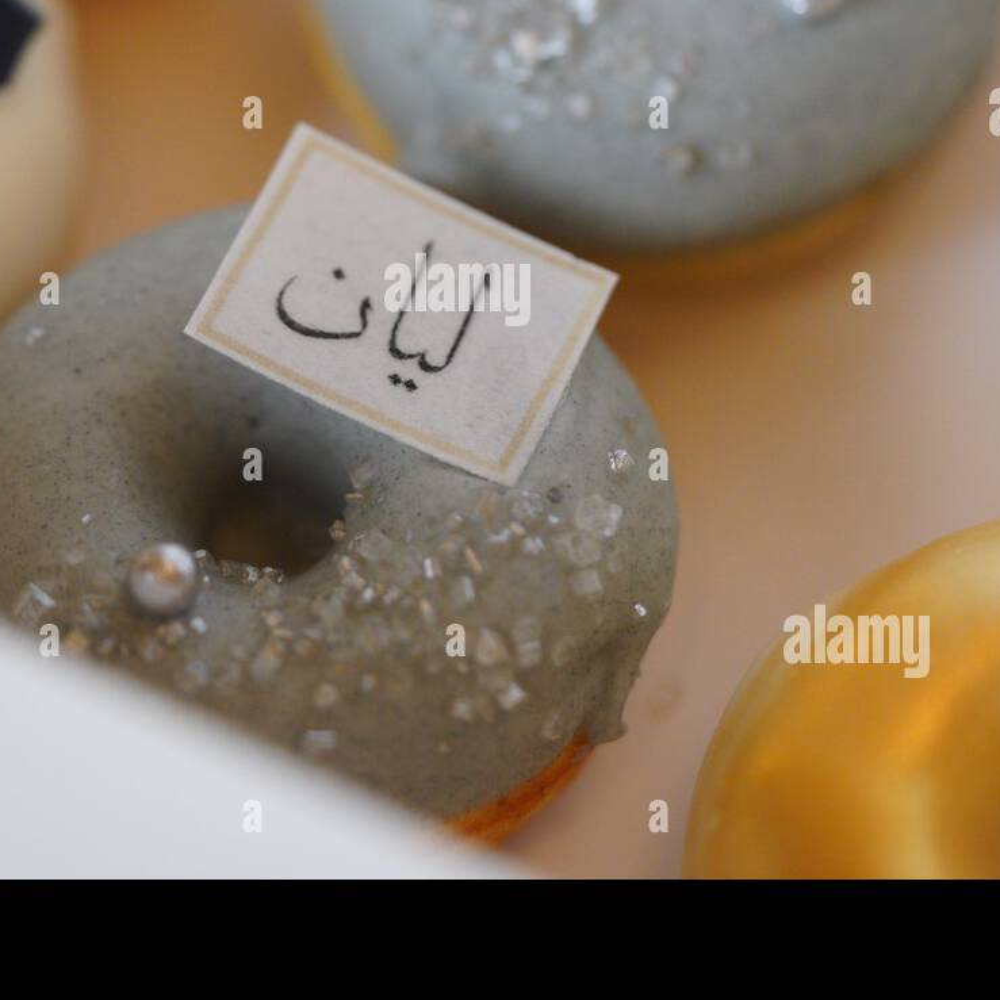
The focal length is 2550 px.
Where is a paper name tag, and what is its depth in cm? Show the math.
Pixel: (403, 307)
Endpoints: (238, 233), (564, 380)
Span in pixels = sqrt((564 - 238)^2 + (380 - 233)^2) = 358 px
Actual span ≈ 3.2 cm
Distance = focal length * actual span / span in pixels = 2550 * 3.2 / 358 = 22.8 cm
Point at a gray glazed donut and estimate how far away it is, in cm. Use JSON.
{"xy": [374, 596], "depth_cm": 22.7}
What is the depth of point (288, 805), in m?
0.18
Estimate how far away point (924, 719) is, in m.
0.23
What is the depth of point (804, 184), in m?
0.27
